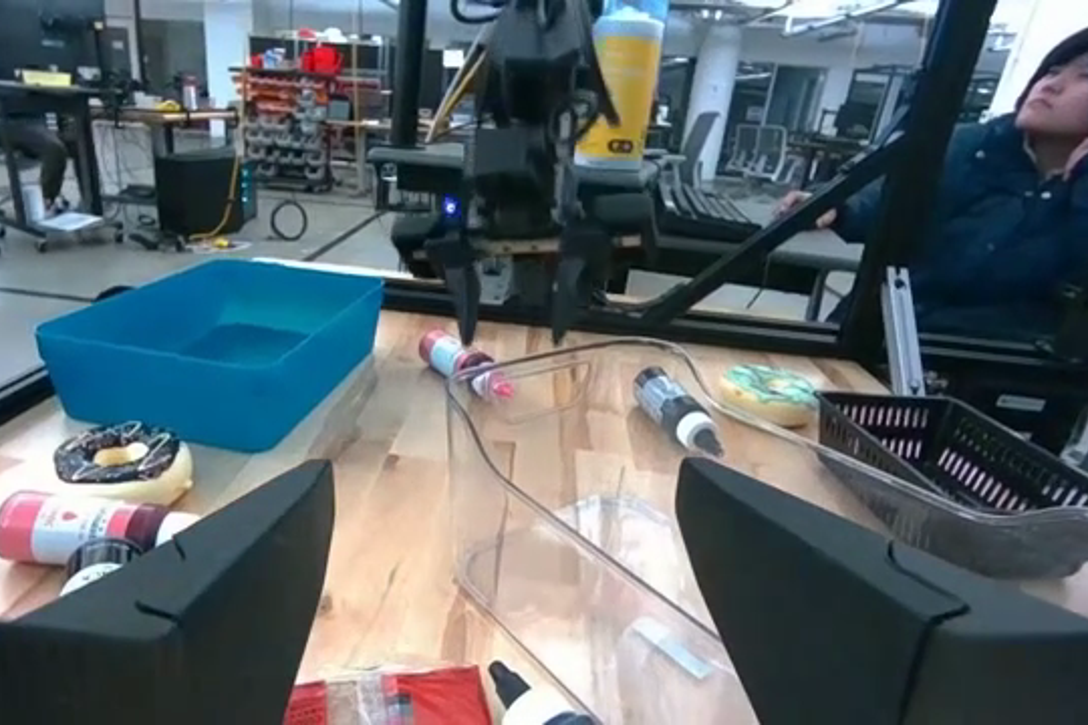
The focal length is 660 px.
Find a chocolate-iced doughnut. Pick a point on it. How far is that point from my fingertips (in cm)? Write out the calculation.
Where the fingertips would meet: pixel (511, 482), depth ≈ 11.0 cm
Chocolate-iced doughnut: pixel (119, 462), depth ≈ 37.6 cm
Forward = object depth - fingertip depth = 37.6 - 11.0 = 26.6 cm
Right of the fingertips ≈ -20.2 cm
Down from the fingertips ≈ 3.5 cm
Straight-line distance = sqrt(forward^2 + right^2 + down^2) = sqrt(26.6^2 + (-20.2)^2 + 3.5^2) = 33.6 cm
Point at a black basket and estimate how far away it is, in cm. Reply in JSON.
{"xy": [990, 524], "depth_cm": 35.3}
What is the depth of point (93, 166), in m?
4.237
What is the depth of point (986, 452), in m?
0.448
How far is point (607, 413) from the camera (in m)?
0.546
